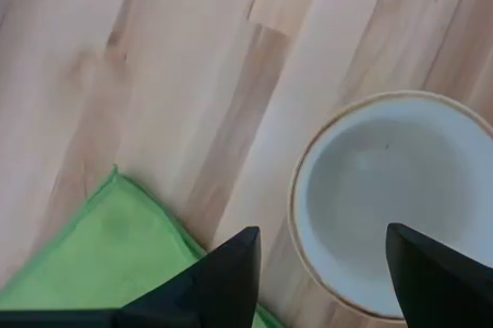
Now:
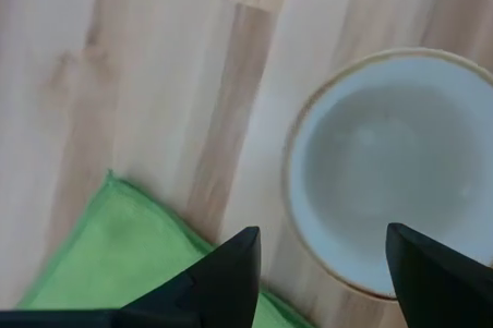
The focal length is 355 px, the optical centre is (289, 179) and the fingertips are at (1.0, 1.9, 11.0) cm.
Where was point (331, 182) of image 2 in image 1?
[328, 201]
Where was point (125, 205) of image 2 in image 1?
[125, 201]
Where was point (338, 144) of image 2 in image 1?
[341, 168]
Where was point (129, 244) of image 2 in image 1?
[124, 240]
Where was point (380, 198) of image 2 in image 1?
[373, 221]
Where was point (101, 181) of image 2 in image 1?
[106, 175]
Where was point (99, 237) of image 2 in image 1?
[95, 230]
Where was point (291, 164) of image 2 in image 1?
[299, 183]
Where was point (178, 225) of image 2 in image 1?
[174, 226]
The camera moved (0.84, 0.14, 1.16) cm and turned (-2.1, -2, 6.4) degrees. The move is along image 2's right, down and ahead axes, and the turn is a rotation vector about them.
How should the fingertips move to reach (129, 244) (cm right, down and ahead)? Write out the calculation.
Same point in image 1: (124, 240)
Lens distortion: small
Without the rotation = (124, 240) rotated by (2.1, 2, -6.4) degrees = (147, 243)
Disparity in x = 147 − 129 = 18 px
Pixels from centre = 147 − 289 = -142 px
Depth = (focal length × move right − pixels from centre × move ahead) ÷ disparity = (355 × 0.84 − (-142) × 1.16) ÷ 18 = (298.2 − (-164.72)) ÷ 18 = 462.92 ÷ 18 = 25.7 cm
Right of the camera ≈ -11.7 cm
Down from the camera ≈ 4.8 cm
From the fingertips = (right, down, depth) − fingertips = (-11.7, 4.8, 25.7) − (1.0, 1.9, 11.0) = (-12.7, 2.9, 14.7) cm
Between the fingers? no
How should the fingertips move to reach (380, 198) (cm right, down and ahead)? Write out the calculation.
Same point in image 1: (373, 221)
Lens distortion: small
Without the rotation = (373, 221) rotated by (2.1, 2, -6.4) degrees = (389, 198)
Disparity in x = 389 − 380 = 9 px, too small to triangulate
Estimated depth ≈ 24.7 cm
Right of the camera = (x − centre x) × depth ÷ focal length = (380 − 289) × 24.7 ÷ 355 = 6.3 cm
Down from the camera = (y − centre y) × depth ÷ focal length = (198 − 179) × 24.7 ÷ 355 = 1.3 cm
From the fingertips = (right, down, depth) − fingertips = (6.3, 1.3, 24.7) − (1.0, 1.9, 11.0) = (5.3, -0.6, 13.7) cm
Between the fingers? no
